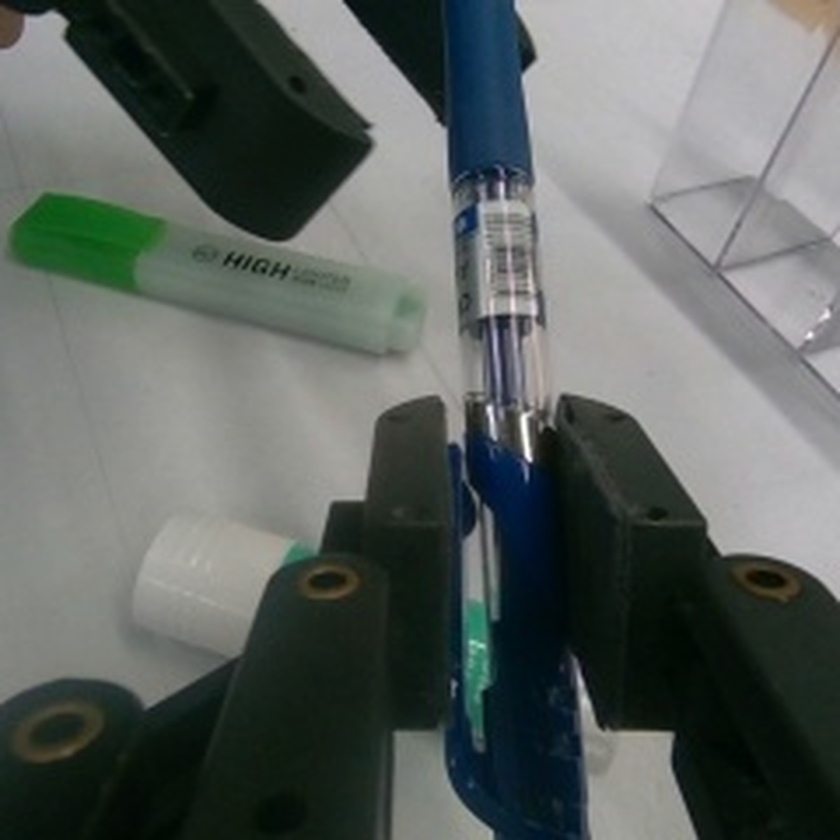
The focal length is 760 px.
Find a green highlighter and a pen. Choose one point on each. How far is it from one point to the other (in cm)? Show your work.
Green highlighter: at (344, 306), depth ≈ 20.8 cm
Pen: at (512, 750), depth ≈ 8.4 cm
Gap in the image plane ≈ 7.5 cm
Depth gap = 20.8 − 8.4 = 12.4 cm
Distance = √(gap in the image plane² + depth gap²) = √(7.5² + 12.4²) = 14.5 cm
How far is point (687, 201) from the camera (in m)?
0.260
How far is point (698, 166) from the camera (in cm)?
25.0
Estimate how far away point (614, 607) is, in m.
0.073
